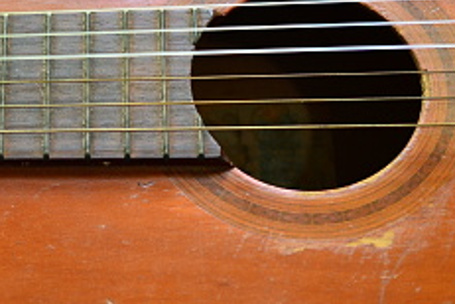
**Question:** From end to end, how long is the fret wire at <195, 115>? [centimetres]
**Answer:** 5.0

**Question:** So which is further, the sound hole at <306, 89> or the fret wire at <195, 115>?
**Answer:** sound hole

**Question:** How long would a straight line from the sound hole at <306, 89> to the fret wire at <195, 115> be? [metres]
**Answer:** 0.102

